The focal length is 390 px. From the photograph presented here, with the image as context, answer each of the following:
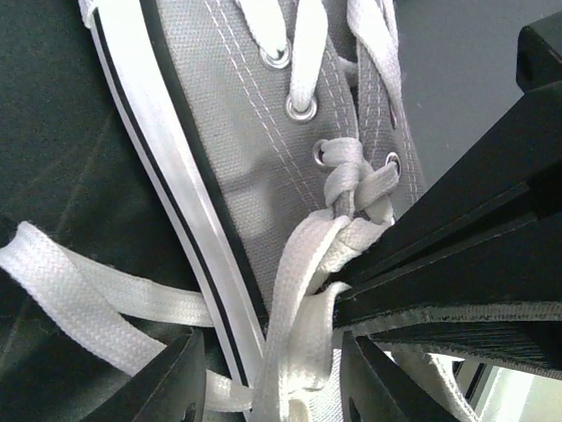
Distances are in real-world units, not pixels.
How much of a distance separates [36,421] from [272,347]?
6.6 cm

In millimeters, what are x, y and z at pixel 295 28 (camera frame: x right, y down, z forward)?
(4, -48, 106)

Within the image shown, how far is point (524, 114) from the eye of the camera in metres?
0.083

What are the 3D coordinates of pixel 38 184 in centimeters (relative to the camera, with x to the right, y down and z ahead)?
(-6.2, -0.7, 9.9)

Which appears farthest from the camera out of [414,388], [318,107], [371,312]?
[318,107]

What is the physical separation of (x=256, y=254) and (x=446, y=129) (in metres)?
0.204

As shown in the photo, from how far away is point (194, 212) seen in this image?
4.25 inches

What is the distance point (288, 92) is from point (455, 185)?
5.2 centimetres

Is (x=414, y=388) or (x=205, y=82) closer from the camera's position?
(x=414, y=388)

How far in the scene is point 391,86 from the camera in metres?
0.106

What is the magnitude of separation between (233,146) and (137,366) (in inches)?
2.33

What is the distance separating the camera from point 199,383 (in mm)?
92

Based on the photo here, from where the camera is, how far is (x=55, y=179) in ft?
0.334

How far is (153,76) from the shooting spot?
98mm

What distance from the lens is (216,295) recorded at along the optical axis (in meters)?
0.118

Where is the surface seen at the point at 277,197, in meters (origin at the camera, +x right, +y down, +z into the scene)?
(-0.001, -0.004, 0.113)

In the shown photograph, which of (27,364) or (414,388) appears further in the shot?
(27,364)

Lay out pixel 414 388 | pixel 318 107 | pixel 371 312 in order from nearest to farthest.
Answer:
pixel 414 388
pixel 371 312
pixel 318 107

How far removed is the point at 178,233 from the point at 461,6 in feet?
0.928

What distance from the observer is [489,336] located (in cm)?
10.0

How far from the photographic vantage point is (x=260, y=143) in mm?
110

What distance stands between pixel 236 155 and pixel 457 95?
0.750ft
